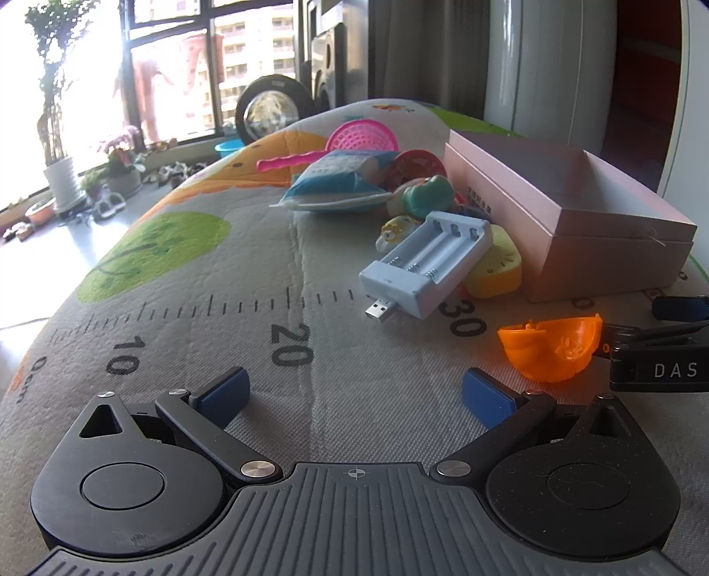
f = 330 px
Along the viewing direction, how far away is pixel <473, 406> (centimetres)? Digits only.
12.5
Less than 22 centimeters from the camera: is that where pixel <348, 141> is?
No.
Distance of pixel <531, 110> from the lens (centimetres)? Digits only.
58.3
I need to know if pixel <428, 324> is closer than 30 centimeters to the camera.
Yes.
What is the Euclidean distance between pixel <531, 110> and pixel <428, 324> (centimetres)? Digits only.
67.9
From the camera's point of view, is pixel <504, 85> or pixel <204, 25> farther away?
pixel <204, 25>
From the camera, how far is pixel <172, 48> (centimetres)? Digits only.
166.5
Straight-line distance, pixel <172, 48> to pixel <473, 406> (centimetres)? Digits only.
279.0
